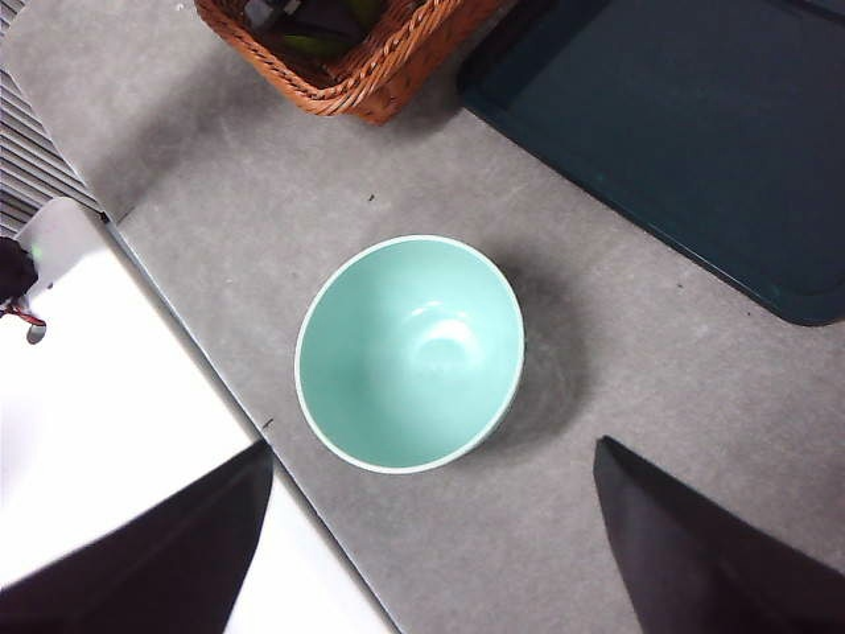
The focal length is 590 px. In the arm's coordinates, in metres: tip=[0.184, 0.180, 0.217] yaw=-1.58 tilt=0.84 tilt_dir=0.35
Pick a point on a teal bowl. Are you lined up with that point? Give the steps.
Teal bowl: pixel (412, 342)
Where the gripper would land, going straight down: (577, 522)
Offset right in the picture: about -0.086 m
Offset up in the picture: about 0.100 m
Picture right, in the arm's axes = (cos(yaw), sin(yaw)) = (cos(-1.58), sin(-1.58)) = (-0.009, -1.000)
Picture up, in the arm's axes = (-sin(yaw), cos(yaw)) = (1.000, -0.009)
Move = offset right * picture right + offset up * picture up = -0.086 * (-0.009, -1.000) + 0.100 * (1.000, -0.009) = (0.101, 0.085) m
Target = tip + move = (0.184, 0.180) + (0.101, 0.085) = (0.285, 0.265) m
Distance to move = sqrt(0.101^2 + 0.085^2) = 0.132 m
Lined up (within 0.02 m)? 0.132 >= 0.02, so no
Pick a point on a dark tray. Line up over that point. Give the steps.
Dark tray: pixel (693, 112)
Where the gripper would land, going straight down: (577, 522)
Offset right in the picture: about 0.085 m
Offset up in the picture: about 0.218 m
Picture right, in the arm's axes = (cos(yaw), sin(yaw)) = (cos(-1.58), sin(-1.58)) = (-0.009, -1.000)
Picture up, in the arm's axes = (-sin(yaw), cos(yaw)) = (1.000, -0.009)
Move = offset right * picture right + offset up * picture up = 0.085 * (-0.009, -1.000) + 0.218 * (1.000, -0.009) = (0.217, -0.087) m
Target = tip + move = (0.184, 0.180) + (0.217, -0.087) = (0.401, 0.093) m
Distance to move = sqrt(0.217^2 + (-0.087)^2) = 0.234 m
Lined up before the move (within 0.02 m)? 0.234 >= 0.02, so no
